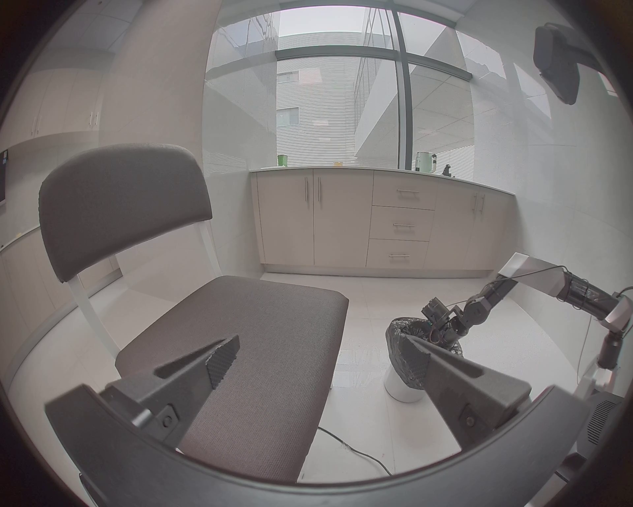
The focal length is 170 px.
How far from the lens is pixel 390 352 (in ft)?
1.474

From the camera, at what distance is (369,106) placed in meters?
1.210

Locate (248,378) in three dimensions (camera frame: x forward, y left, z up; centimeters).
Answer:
(18.6, 8.9, -16.4)

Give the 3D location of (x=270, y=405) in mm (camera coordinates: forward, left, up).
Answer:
(156, 53, -178)

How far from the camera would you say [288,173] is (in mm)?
1006

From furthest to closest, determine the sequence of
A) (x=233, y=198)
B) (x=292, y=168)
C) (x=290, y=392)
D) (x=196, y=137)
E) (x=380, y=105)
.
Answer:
1. (x=380, y=105)
2. (x=292, y=168)
3. (x=233, y=198)
4. (x=196, y=137)
5. (x=290, y=392)

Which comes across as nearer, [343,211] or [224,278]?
[224,278]

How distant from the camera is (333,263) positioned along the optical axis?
122.6 centimetres

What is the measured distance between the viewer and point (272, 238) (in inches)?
47.06

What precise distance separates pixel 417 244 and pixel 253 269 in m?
1.171

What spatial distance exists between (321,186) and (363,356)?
955 millimetres

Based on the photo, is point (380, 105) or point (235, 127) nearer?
point (235, 127)

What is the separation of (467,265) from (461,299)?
34.0cm

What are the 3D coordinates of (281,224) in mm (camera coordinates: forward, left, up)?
(1149, 236, 198)

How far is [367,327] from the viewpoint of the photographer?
831 mm

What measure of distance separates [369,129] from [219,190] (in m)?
1.372

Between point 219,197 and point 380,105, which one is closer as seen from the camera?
point 219,197

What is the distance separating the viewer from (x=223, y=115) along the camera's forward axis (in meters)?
0.634

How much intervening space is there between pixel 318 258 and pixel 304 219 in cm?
29.9

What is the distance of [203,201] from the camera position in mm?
386

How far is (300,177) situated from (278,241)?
463 mm

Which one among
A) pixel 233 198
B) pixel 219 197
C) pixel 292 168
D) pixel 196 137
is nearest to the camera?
pixel 196 137

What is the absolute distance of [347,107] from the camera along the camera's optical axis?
124.7 cm
